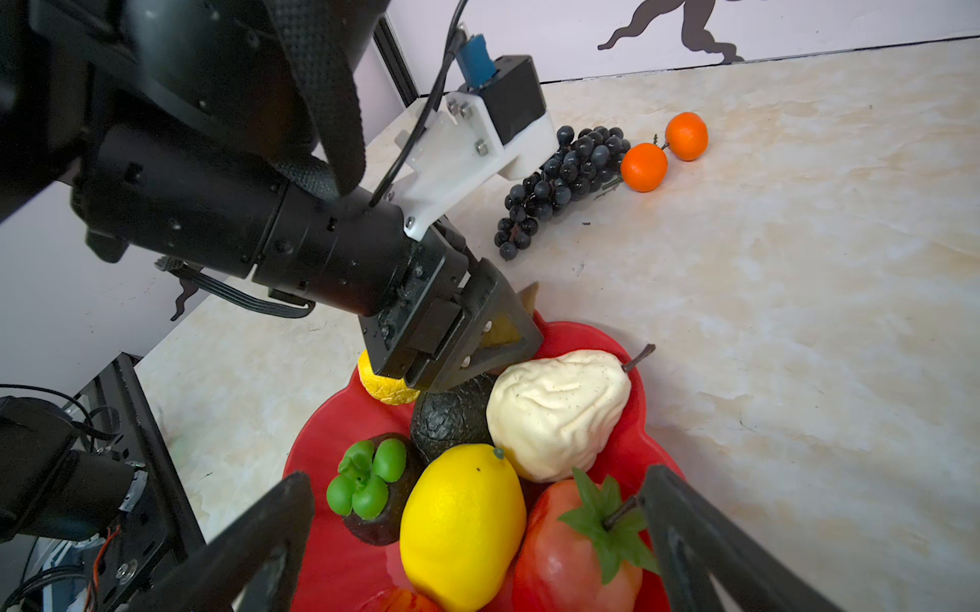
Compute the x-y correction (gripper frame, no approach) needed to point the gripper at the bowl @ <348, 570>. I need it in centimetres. 8.5 centimetres left, 16.3 centimetres down
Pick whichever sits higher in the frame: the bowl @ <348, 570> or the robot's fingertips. the robot's fingertips
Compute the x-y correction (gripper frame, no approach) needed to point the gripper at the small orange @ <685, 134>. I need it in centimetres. 20.0 centimetres right, 6.9 centimetres up
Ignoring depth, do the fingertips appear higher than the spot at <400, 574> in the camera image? yes
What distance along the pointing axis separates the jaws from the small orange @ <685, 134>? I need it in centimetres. 30.3 centimetres
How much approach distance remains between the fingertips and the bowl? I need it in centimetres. 6.2 centimetres
